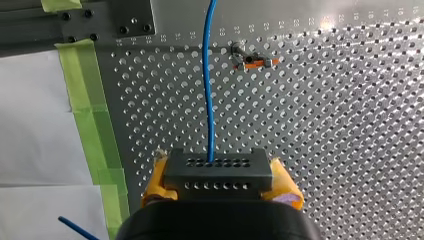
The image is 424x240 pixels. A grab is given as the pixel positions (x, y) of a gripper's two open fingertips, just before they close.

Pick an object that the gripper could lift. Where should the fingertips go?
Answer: [[251, 43], [253, 76]]

